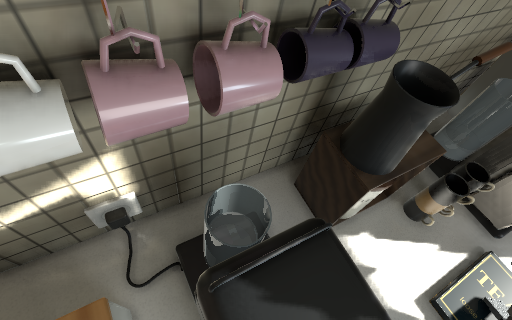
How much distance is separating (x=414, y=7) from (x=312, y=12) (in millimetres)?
225

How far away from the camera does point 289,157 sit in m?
0.73

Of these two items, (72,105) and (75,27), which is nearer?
(75,27)

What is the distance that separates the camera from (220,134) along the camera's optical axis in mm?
495

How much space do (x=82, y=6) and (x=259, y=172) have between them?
0.53 meters

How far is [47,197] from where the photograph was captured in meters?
0.41

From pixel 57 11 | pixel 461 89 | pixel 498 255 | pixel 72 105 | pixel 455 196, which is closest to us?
pixel 57 11

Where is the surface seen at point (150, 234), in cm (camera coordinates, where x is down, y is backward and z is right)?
(16.0, -59.4, -22.6)

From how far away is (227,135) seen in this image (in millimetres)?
508

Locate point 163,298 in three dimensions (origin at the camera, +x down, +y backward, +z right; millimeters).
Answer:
(266, -533, -178)

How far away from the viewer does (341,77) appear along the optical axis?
0.54 m

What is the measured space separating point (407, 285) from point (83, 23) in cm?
74.0

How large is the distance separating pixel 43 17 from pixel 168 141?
0.756ft

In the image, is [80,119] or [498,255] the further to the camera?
[498,255]

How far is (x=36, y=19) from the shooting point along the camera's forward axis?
0.758ft

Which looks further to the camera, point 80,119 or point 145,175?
point 145,175

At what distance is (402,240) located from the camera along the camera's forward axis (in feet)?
2.23

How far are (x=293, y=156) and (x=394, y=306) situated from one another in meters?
0.41

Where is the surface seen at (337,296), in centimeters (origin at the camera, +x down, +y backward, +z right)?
(15.4, -31.3, 9.2)

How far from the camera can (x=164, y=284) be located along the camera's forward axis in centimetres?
54.6

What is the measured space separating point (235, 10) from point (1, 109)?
237 millimetres

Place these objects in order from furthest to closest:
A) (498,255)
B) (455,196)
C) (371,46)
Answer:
(498,255)
(455,196)
(371,46)

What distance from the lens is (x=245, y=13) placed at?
26.0cm
